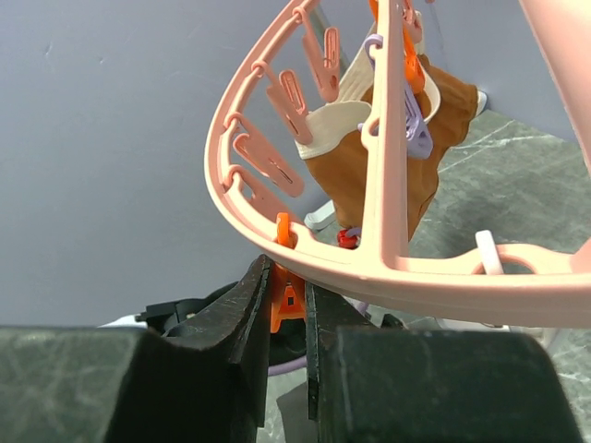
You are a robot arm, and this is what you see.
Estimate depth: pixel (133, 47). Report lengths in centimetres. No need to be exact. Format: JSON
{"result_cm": 43}
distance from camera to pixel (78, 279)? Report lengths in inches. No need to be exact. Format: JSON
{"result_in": 22}
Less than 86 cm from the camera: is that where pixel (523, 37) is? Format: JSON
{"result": true}
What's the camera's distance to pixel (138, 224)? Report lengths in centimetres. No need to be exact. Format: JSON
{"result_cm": 56}
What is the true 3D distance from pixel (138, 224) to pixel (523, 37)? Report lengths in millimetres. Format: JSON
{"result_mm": 601}
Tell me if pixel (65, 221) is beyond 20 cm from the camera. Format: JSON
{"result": true}
